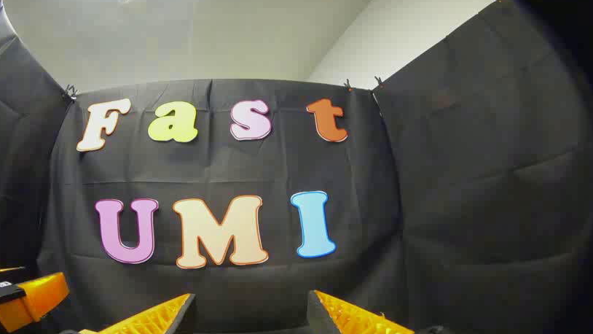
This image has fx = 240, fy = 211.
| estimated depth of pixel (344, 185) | 105.6 cm |
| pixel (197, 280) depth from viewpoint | 73.9 cm |
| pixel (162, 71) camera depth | 192.5 cm |
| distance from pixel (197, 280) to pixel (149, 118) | 84.1 cm |
